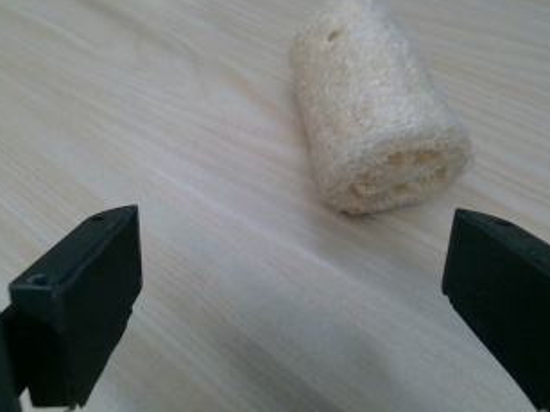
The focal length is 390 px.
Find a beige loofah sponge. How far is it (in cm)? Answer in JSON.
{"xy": [387, 137], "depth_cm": 11.4}
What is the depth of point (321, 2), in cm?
23.3
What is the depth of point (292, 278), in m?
0.140
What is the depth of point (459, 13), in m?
0.229
